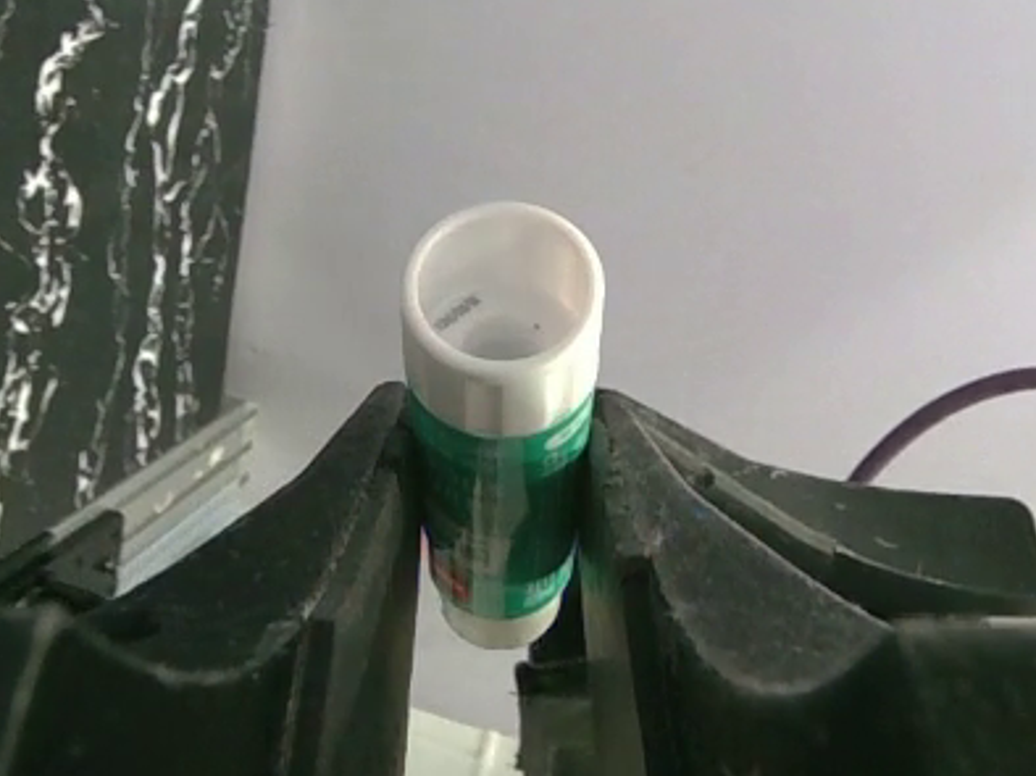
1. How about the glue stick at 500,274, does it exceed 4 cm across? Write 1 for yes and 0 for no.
0
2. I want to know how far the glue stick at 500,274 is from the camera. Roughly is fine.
about 11 cm
